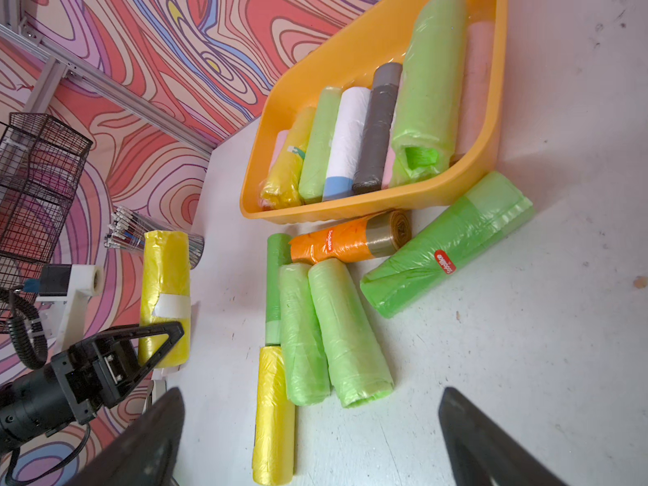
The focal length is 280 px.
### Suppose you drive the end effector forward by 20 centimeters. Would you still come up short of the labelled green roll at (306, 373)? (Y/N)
N

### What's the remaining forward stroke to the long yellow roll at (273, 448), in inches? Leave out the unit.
4.6

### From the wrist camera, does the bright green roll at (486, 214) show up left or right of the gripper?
right

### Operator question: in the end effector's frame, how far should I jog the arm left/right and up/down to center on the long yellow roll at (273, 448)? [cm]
4.3 to the left, then 23.6 down

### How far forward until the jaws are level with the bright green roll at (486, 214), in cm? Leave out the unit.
14.2

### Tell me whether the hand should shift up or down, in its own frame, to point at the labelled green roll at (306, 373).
down

